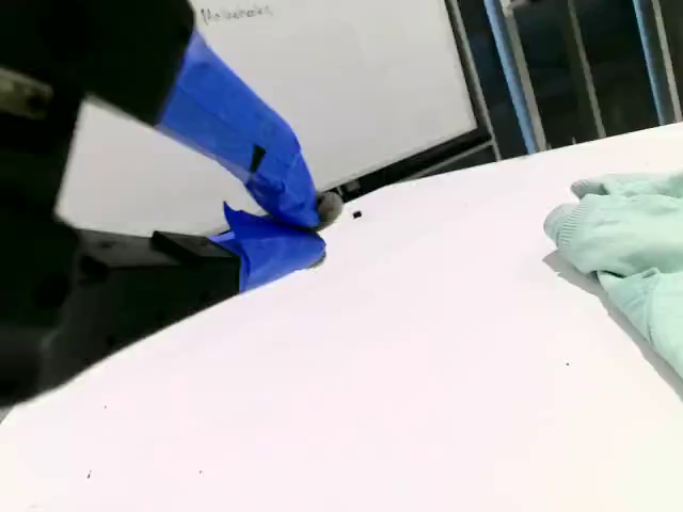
> Find the distance between the point at (130, 416) and the camera. In centimeters, please. Just the number.
30
> How far from the camera would you say the point at (346, 363) is in centimeters? Just the number.
25
> How far away from the viewer does the whiteboard at (352, 96) sit in centimeters? Just the number.
88
